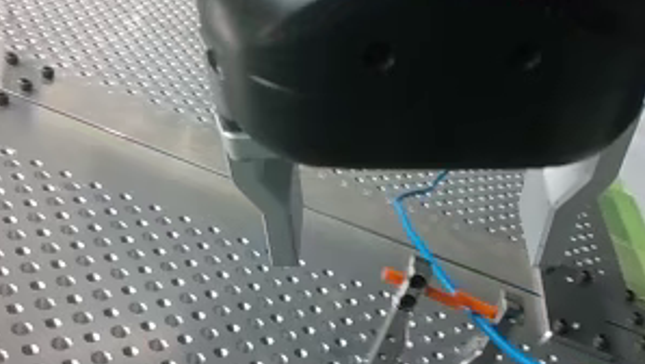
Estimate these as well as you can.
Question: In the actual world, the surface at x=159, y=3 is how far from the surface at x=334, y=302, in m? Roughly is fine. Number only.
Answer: 0.48

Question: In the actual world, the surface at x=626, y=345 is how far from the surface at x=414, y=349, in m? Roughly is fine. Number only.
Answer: 0.18

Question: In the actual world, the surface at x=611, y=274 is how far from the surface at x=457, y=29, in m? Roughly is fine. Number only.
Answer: 0.53

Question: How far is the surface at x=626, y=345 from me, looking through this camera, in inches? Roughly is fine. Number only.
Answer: 18

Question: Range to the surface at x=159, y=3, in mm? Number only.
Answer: 755

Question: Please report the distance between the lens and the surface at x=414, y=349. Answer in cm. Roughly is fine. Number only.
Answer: 39

